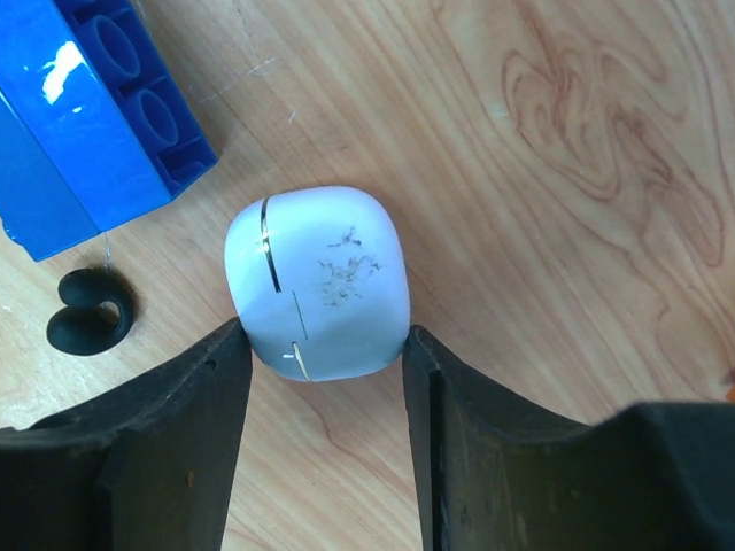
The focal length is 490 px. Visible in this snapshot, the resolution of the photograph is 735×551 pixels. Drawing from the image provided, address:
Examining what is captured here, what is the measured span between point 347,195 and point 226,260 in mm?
35

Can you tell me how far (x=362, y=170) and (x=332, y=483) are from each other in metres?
0.119

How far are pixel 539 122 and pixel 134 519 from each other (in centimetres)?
11.7

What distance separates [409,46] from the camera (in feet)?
0.378

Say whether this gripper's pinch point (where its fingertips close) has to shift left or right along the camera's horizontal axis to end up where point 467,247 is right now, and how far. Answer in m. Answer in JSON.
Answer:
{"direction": "right", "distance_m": 0.041}

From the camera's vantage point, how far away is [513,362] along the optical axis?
0.156m

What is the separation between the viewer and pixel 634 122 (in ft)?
0.402

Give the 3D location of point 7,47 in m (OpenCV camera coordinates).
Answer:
(-0.066, -0.042, 0.087)

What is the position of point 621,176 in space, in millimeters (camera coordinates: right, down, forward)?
(65, -26, 129)

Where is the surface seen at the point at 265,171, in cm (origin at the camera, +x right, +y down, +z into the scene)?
(-2.7, -2.8, 12.9)

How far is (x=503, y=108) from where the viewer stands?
12.1 cm

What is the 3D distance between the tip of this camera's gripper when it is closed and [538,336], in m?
0.064

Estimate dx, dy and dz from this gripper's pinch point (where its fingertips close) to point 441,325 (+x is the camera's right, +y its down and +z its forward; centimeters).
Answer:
(3.5, -0.2, 0.1)

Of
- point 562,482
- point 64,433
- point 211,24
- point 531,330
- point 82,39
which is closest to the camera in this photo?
point 562,482

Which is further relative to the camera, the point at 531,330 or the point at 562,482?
the point at 531,330

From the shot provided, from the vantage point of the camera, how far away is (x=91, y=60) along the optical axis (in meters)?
0.089

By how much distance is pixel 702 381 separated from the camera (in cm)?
15.8

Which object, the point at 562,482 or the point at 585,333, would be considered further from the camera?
the point at 585,333

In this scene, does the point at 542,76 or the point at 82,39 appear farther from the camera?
the point at 542,76

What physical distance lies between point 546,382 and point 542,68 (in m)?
0.094

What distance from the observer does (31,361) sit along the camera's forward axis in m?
0.160

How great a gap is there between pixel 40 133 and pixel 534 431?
4.09 inches

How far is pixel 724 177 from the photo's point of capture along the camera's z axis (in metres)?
0.128

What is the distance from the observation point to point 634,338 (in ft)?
0.496

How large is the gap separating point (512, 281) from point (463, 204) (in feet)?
0.092

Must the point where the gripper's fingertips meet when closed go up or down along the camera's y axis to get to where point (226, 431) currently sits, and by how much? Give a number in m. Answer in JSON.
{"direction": "down", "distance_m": 0.019}

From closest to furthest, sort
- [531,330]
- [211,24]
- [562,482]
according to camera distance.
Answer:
[562,482] → [211,24] → [531,330]
